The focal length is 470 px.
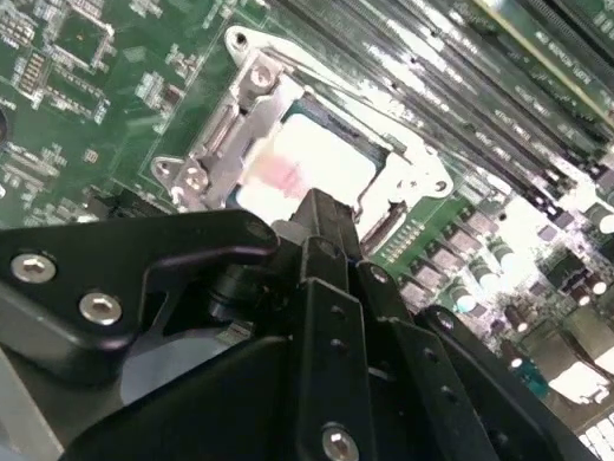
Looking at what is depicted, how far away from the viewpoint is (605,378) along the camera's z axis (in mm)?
207

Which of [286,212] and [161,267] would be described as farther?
[286,212]

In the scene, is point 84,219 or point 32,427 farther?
point 84,219

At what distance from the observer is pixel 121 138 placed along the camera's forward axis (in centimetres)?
17.7

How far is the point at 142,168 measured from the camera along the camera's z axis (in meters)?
0.183

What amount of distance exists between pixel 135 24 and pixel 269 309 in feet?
0.370

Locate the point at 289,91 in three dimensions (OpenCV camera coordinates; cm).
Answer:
(-0.6, -4.9, 16.5)

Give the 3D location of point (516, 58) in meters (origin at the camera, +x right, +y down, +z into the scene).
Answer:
(0.074, -0.061, 0.169)

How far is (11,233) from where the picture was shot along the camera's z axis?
7.3cm

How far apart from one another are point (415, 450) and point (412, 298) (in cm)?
13.6

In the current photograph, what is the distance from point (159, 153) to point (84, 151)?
0.096ft

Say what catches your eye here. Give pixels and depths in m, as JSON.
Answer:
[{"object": "cpu", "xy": [317, 162], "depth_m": 0.177}]

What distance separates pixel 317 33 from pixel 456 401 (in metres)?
0.127

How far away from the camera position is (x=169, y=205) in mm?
191

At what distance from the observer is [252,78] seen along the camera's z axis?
0.164 metres

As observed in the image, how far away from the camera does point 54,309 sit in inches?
2.55

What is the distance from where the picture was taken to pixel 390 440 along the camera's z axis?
77 mm

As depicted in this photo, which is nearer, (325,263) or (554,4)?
(325,263)
